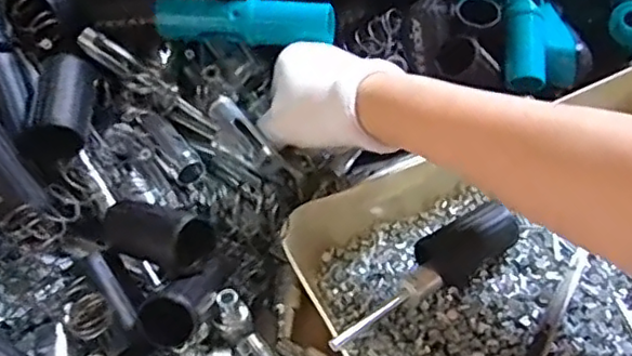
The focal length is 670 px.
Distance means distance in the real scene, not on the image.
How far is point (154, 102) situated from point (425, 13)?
0.204 meters

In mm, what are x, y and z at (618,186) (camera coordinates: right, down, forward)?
(138, 4, 288)

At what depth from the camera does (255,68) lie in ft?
1.638

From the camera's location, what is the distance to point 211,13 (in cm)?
48.3

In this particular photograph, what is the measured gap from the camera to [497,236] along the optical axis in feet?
1.314

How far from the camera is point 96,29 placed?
0.512 meters

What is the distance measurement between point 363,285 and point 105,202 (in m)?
0.178

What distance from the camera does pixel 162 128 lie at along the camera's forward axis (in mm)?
497

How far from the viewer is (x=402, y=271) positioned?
1.467ft

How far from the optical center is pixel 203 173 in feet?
1.616

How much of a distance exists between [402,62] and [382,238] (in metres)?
0.140

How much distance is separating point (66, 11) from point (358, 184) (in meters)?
0.231

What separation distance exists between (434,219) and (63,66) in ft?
0.871

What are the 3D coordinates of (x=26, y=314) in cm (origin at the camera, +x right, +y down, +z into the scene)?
(-16.6, 8.1, 42.5)

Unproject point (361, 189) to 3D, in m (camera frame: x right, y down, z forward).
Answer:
(0.035, 0.009, 0.474)

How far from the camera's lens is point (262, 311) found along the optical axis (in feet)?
1.488

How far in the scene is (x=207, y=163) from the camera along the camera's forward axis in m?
0.497

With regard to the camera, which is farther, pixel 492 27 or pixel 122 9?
pixel 122 9

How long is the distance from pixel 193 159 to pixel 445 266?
19.0 centimetres
